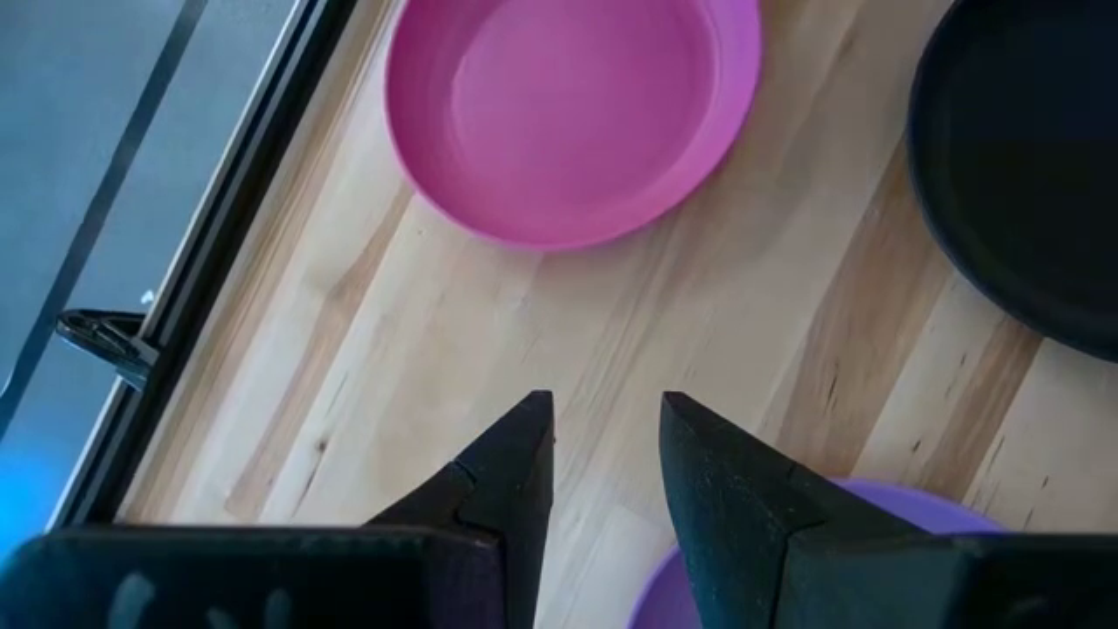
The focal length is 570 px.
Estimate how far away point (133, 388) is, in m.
0.34
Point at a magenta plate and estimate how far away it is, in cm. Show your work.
Pixel: (568, 105)
Edge pixels: (388, 125), (741, 125)
Span in pixels = 741 - 388 = 353 px
Real span ≈ 18.3 cm
Depth = focal length * real span / span in pixels = 570 * 18.3 / 353 = 29.5 cm
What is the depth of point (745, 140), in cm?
28.4
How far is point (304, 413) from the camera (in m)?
0.33
